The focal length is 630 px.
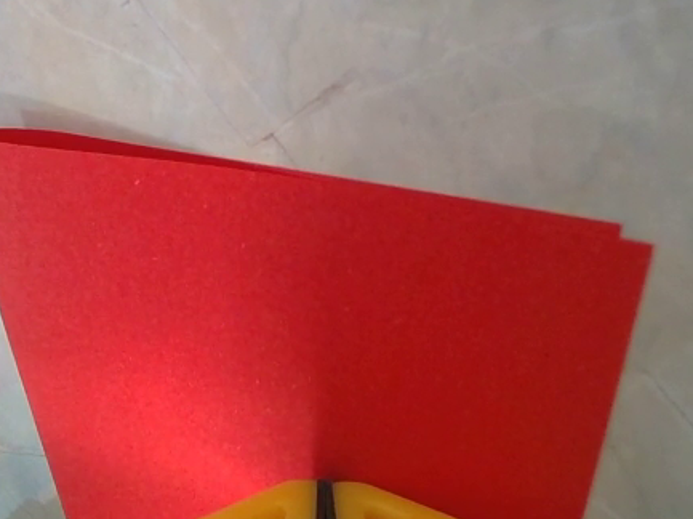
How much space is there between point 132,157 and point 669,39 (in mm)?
61

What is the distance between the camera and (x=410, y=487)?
82mm

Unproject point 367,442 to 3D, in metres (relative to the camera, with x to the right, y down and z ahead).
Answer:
(0.003, 0.024, 0.082)

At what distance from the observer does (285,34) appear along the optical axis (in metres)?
0.065

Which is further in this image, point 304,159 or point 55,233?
point 55,233

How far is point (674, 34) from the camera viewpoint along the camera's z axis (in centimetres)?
5.0

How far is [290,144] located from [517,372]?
0.035m

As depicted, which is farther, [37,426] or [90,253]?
[37,426]

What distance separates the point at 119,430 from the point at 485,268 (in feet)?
0.249

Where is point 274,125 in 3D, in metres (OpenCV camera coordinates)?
(-0.008, -0.015, 0.070)

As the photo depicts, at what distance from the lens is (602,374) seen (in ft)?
0.207

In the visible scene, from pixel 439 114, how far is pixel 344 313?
0.026 m

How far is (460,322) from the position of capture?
68 mm

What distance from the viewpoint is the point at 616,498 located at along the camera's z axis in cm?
6.9

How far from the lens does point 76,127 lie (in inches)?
3.40

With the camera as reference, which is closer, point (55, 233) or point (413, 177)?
point (413, 177)

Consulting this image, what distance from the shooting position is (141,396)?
0.101 meters
